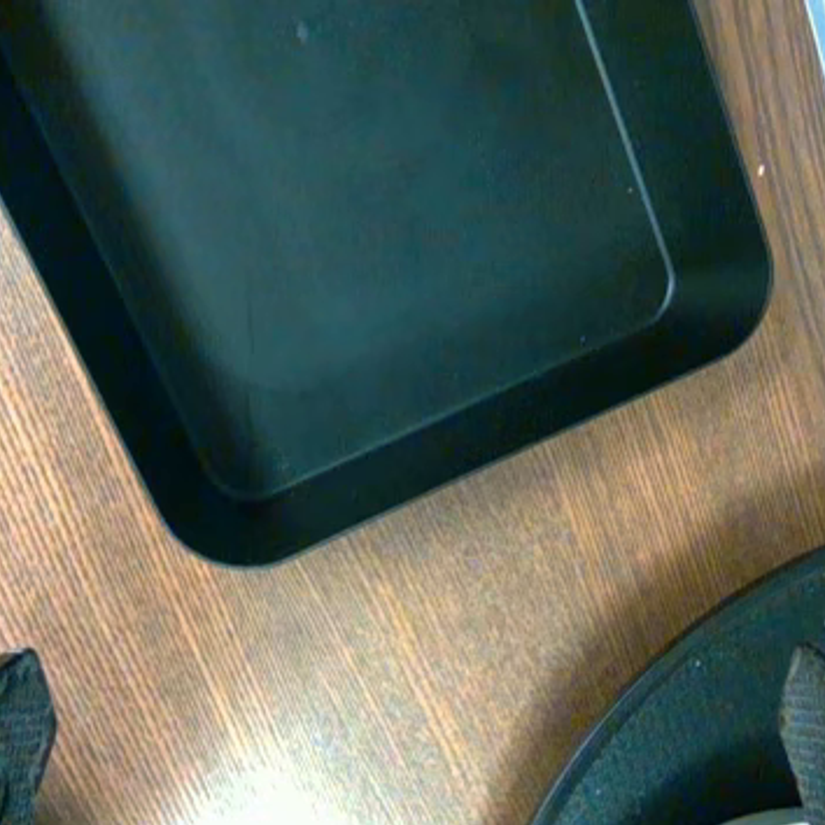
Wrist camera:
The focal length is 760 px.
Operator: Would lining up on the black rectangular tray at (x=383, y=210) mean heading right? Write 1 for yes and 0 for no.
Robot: 0
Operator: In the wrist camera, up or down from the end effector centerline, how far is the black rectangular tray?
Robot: up 0.027 m
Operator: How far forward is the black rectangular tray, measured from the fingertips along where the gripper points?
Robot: 0.172 m
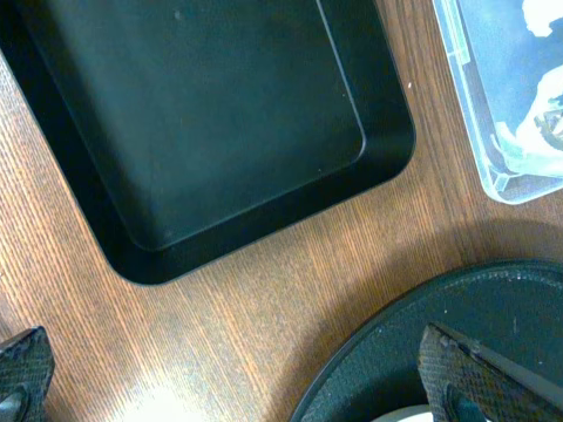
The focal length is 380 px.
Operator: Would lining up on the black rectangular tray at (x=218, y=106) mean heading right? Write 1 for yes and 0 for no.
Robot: 0
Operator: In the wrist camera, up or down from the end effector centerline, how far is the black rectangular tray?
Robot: up 0.027 m
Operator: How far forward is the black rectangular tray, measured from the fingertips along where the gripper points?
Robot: 0.171 m
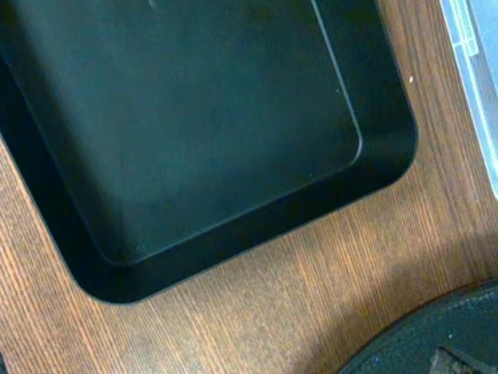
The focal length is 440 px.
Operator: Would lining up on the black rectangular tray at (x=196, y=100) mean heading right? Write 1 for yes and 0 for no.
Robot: 0
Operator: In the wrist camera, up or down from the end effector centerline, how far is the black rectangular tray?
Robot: up 0.026 m
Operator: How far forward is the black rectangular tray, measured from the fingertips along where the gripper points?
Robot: 0.174 m
